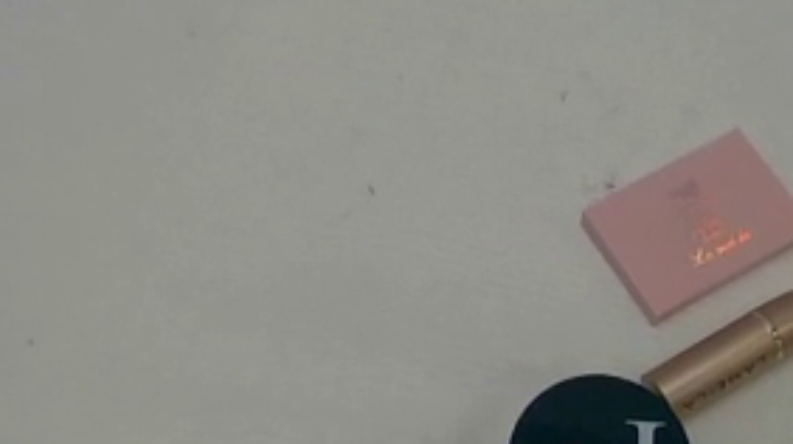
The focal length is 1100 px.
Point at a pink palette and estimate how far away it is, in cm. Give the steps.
Pixel: (698, 223)
Opposite edges: (615, 268), (774, 179)
Size in pixels = √((774 − 615)² + (268 − 179)²) = 182 px
Real size ≈ 7.3 cm
Distance = focal length × real size ÷ size in pixels = 1100 × 7.3 ÷ 182 = 44.1 cm
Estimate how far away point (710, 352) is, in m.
0.394
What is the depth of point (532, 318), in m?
0.420
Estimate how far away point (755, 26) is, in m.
0.459
